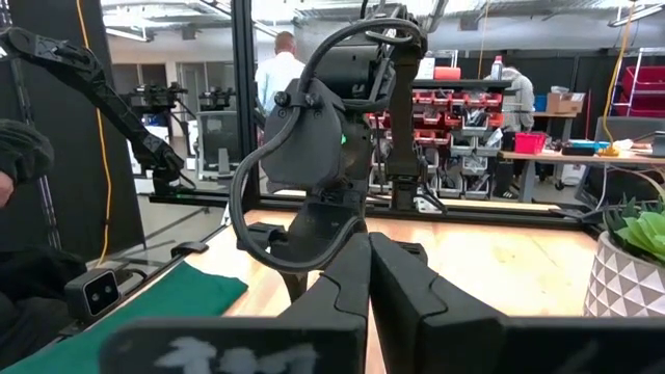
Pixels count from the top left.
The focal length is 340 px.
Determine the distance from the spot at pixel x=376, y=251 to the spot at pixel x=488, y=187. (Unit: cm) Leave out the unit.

242

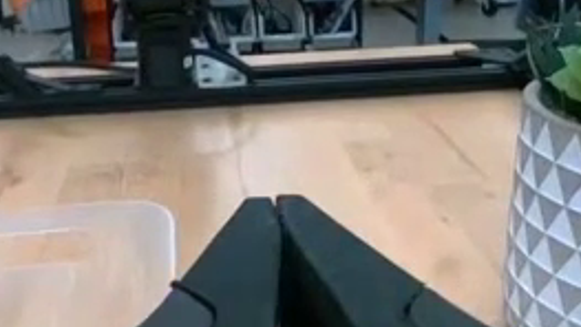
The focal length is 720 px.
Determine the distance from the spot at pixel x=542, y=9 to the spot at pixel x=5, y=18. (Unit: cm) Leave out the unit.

269

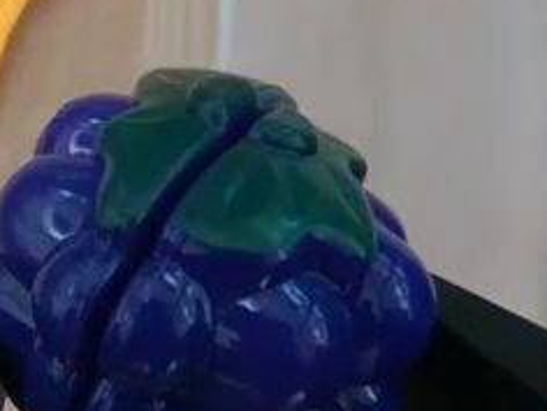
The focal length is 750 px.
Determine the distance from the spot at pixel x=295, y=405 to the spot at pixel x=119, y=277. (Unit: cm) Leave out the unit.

2

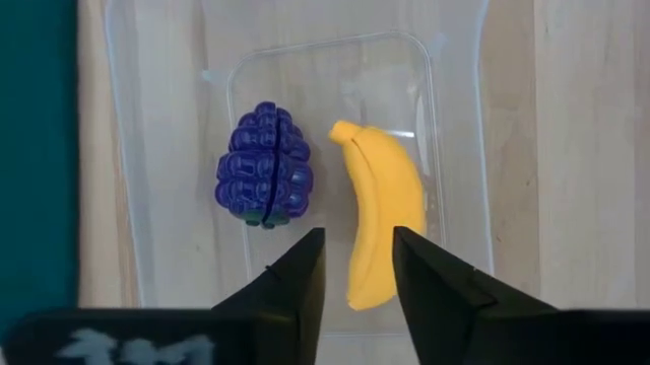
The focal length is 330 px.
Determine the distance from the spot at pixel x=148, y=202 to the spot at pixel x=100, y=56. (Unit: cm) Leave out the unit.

10

